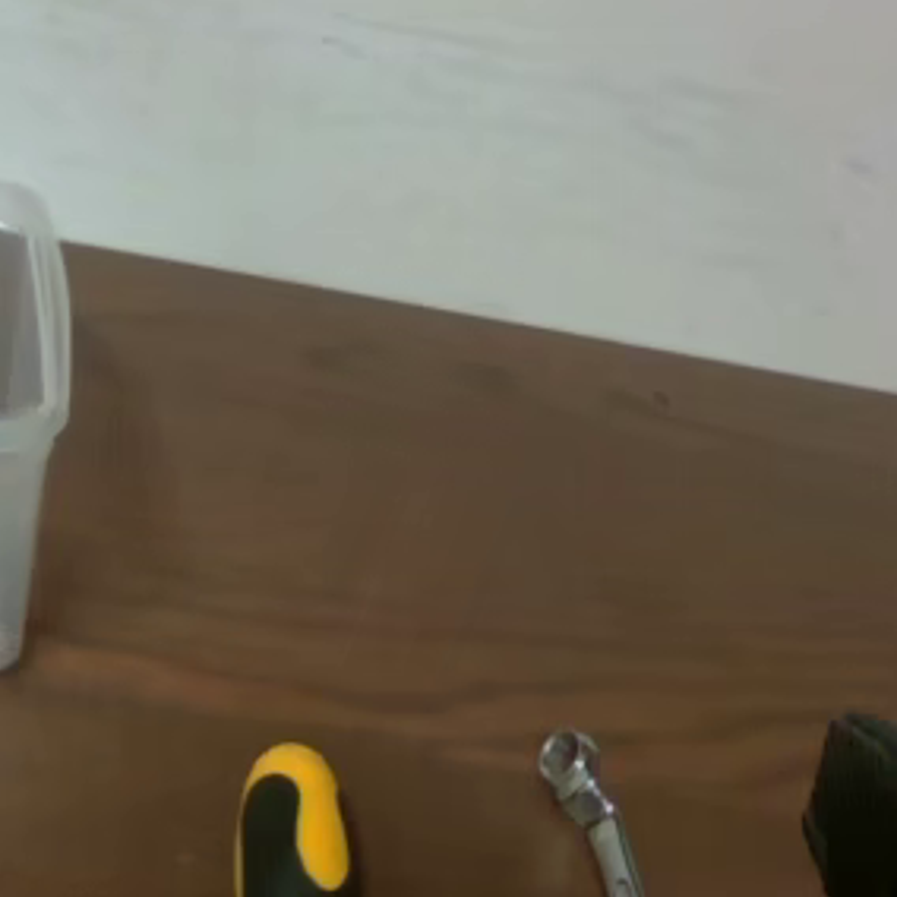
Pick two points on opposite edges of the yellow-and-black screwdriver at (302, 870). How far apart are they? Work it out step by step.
Physical size ≈ 3.0 cm
Endpoints: (235, 870), (355, 870)
Size in the image = 355 - 235 = 120 px
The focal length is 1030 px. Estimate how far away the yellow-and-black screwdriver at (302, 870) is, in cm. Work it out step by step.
Depth = focal length × physical size / size in the image = 1030 × 3.0 / 120 = 25.8 cm
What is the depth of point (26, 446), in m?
0.268
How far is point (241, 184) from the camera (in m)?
0.587
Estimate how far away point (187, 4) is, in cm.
53.8
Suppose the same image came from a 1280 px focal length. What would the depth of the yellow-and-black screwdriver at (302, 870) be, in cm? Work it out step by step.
Depth = focal length × physical size / size in the image = 1280 × 3.0 / 120 = 32.0 cm
